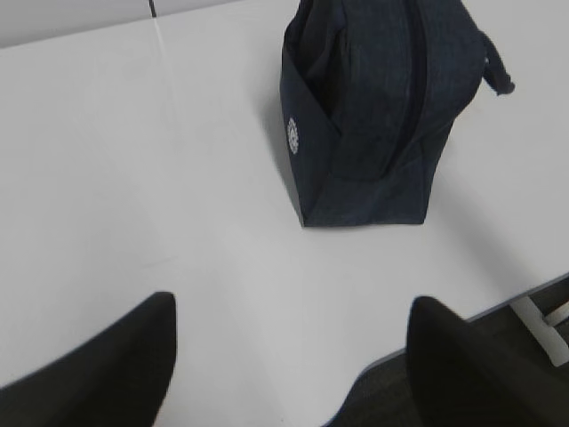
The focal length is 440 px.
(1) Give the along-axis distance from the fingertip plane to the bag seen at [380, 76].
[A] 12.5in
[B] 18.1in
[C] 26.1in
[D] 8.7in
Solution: D
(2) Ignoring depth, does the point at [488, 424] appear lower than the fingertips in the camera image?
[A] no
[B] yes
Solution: B
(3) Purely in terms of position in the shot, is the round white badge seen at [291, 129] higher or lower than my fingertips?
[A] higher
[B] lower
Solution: A
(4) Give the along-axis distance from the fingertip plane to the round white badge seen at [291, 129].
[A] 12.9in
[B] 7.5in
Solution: A
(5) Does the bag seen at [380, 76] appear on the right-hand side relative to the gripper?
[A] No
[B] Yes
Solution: B
